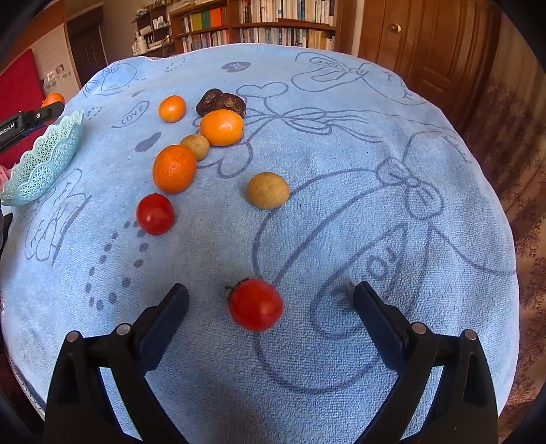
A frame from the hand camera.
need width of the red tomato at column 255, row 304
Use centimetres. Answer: 2.7cm
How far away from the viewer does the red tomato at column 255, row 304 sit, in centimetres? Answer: 9.5cm
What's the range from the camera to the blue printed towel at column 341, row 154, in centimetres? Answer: 18.1cm
